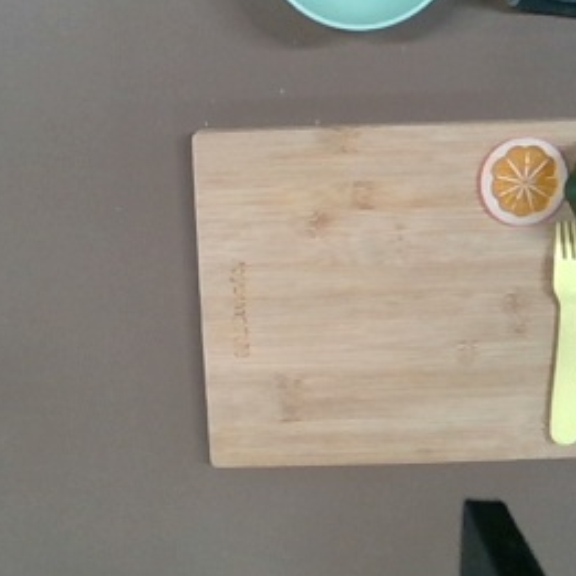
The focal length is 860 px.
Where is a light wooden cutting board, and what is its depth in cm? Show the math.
Position in the image: (446, 292)
Edge pixels: (444, 125), (452, 462)
Size in pixels = sqrt((452 - 444)^2 + (462 - 125)^2) = 337 px
Actual size ≈ 23.7 cm
Depth = focal length * actual size / size in pixels = 860 * 23.7 / 337 = 60.5 cm
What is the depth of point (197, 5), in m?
0.551
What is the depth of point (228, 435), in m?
0.597
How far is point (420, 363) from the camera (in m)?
0.583
